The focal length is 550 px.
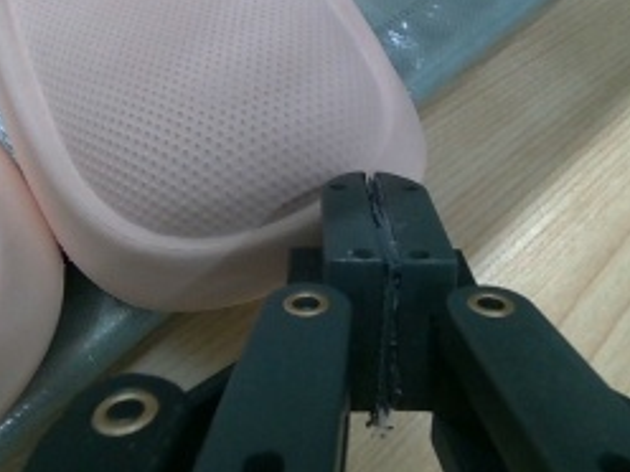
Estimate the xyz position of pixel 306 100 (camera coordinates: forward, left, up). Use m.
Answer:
(0.120, 0.002, 0.030)

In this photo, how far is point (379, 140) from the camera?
0.371 ft

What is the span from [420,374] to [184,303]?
0.060 meters

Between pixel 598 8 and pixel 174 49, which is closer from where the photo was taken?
pixel 174 49

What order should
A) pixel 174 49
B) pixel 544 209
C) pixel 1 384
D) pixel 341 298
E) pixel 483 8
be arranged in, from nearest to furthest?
1. pixel 341 298
2. pixel 1 384
3. pixel 174 49
4. pixel 544 209
5. pixel 483 8

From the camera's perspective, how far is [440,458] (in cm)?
8.1

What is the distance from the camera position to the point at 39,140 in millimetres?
118

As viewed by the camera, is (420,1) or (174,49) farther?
(420,1)

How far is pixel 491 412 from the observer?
60 millimetres

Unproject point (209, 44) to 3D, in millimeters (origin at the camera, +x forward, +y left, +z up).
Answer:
(126, 24, 44)

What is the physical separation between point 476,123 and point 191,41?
84 mm

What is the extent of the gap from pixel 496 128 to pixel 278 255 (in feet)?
0.293

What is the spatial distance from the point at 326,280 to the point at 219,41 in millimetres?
73

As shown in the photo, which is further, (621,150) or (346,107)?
(621,150)

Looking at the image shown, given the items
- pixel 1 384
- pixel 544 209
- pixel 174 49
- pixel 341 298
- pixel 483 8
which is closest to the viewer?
pixel 341 298

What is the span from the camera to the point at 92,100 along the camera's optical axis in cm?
12.1

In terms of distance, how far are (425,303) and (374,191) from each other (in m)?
0.028

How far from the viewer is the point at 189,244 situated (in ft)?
0.372

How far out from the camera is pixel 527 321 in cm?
7.1

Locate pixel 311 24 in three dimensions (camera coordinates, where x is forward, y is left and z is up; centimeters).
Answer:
(13.1, 0.1, 5.1)

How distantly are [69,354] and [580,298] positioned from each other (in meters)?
0.122

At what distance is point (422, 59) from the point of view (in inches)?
6.35

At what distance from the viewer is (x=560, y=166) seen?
6.09 inches
